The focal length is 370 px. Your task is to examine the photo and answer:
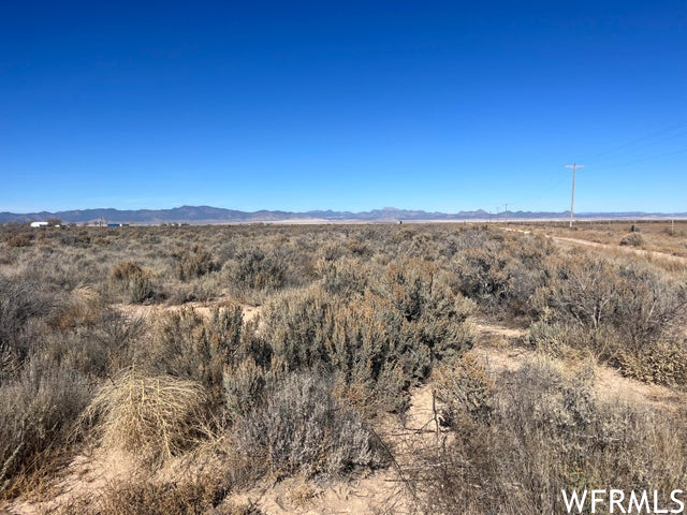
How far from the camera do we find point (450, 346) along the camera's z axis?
5.00 metres

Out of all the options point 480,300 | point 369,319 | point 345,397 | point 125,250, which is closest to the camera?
point 345,397

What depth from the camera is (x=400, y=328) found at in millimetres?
4688

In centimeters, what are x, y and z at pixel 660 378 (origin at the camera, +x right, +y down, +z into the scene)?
(367, 140, 430)

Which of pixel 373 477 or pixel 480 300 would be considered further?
pixel 480 300

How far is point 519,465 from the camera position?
2.37m

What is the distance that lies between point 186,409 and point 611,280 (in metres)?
6.77

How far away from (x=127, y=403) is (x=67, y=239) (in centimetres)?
2751

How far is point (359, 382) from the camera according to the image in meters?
3.91

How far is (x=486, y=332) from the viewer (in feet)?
21.8

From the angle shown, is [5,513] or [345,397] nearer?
[5,513]

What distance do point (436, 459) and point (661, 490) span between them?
1363 mm

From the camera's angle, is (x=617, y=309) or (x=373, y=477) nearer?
(x=373, y=477)

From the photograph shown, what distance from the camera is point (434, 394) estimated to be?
3389 mm

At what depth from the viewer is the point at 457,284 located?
8977mm

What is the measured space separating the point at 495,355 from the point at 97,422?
4.95m

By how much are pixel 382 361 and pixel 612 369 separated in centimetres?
308

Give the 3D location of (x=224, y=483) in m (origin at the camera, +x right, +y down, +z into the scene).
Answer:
(-0.85, 1.62, 2.67)

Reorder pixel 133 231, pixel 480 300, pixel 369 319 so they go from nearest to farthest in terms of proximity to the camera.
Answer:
1. pixel 369 319
2. pixel 480 300
3. pixel 133 231

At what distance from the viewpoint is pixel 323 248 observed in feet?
49.2

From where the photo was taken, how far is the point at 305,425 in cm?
289

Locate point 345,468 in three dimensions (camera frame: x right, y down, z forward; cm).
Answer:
(1, 166, 292)

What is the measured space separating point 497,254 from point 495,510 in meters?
8.61
